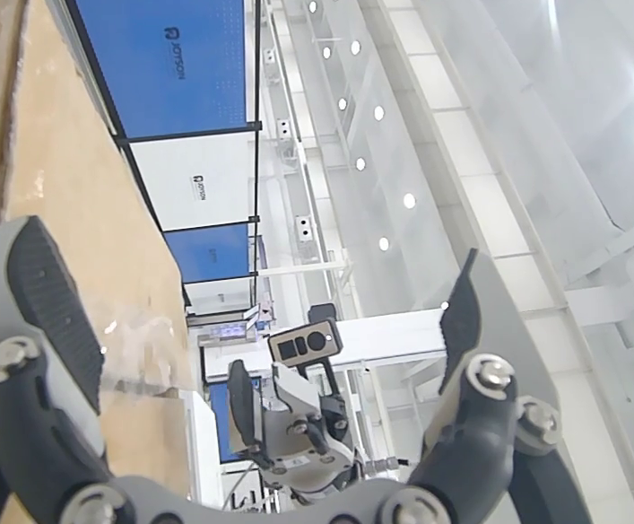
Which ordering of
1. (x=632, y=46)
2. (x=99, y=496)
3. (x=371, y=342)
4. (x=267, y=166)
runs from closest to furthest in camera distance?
(x=99, y=496) < (x=632, y=46) < (x=371, y=342) < (x=267, y=166)

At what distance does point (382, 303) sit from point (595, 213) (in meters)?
3.19

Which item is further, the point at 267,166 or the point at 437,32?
the point at 267,166

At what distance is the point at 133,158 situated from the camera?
3.18 m

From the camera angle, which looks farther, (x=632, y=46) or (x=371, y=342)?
(x=371, y=342)

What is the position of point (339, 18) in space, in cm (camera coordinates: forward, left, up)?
(720.0, -40.5, 419.6)

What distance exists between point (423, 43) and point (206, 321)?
4823mm

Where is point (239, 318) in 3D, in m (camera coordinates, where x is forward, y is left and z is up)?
(6.059, 1.081, -0.808)

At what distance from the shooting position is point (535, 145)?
16.196 ft

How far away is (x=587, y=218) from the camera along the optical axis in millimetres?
4571

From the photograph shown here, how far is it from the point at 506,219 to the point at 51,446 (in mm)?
5635

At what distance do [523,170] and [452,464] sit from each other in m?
5.68

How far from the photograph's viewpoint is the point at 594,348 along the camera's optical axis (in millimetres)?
4799

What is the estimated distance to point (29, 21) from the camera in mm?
112

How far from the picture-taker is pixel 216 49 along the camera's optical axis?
8.134 ft

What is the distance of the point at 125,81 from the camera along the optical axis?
100.27 inches

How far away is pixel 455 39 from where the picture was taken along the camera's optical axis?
18.368ft

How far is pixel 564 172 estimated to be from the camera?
469.7cm

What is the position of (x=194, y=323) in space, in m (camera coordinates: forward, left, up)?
(5.863, 1.693, -0.861)

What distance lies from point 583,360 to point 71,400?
5602 mm

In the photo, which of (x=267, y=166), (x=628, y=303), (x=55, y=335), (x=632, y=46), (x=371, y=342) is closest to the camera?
(x=55, y=335)

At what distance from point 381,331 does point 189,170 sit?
9.973ft

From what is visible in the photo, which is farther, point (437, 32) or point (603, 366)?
point (437, 32)
